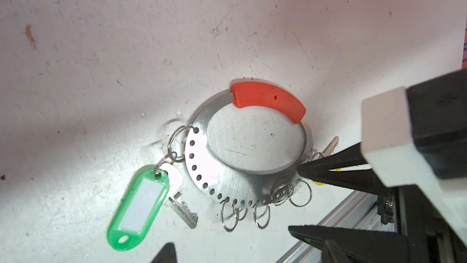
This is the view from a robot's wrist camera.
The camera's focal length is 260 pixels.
### If you cut the photo vertically between the green tag seen at (144,198) and the red curved segment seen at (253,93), would the red curved segment be on the right-hand piece?
Yes.

### For a person facing the camera, which one is on their left, the green tag seen at (144,198) or the red curved segment?
The red curved segment.

### If a banner gradually covered the image from the bottom up, which of the green tag seen at (144,198) or the red curved segment would be hidden first?
The green tag.

